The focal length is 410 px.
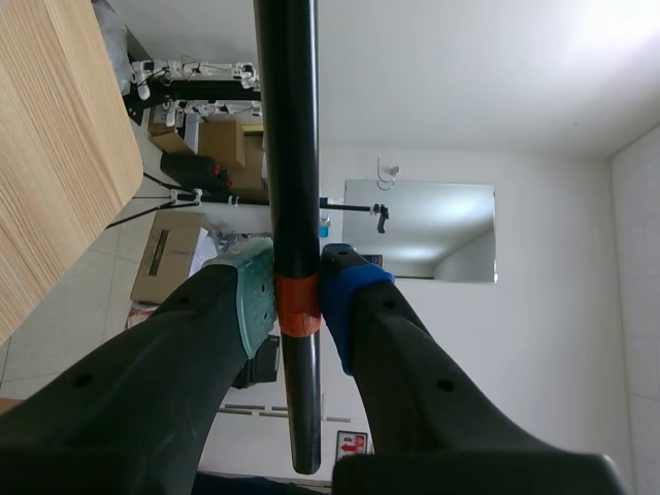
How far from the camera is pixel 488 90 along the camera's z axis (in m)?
1.876

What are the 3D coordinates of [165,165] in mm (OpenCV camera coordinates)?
(-883, -412, 2077)

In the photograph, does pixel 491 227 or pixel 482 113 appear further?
pixel 491 227

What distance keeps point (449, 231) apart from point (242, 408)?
5.199ft

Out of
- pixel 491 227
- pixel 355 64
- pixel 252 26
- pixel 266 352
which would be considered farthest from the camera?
pixel 491 227

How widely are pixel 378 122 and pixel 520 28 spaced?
2.968 feet

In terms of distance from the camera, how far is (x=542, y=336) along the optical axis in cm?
229.8

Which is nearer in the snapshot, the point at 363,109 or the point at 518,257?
the point at 363,109

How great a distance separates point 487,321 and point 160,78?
2.085 m

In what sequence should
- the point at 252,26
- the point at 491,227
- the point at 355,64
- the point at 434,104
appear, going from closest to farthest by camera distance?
the point at 252,26 < the point at 355,64 < the point at 434,104 < the point at 491,227

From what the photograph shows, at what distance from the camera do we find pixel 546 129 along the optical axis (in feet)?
7.164

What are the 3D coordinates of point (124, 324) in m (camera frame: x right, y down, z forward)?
(-0.988, 0.369, 1.865)

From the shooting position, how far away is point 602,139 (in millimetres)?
2237

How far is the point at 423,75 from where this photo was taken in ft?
5.967

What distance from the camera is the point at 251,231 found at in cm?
241.3

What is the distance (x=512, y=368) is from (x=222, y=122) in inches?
84.11

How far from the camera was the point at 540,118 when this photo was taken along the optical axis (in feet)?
6.791

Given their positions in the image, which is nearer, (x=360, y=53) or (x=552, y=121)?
(x=360, y=53)

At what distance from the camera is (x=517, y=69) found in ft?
5.632

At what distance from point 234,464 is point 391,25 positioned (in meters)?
2.285

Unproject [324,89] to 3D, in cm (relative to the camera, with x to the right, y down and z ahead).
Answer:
(-5.9, -76.6, 197.9)

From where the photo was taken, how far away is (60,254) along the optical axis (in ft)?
1.349

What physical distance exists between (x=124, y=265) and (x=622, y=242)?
2.640 metres
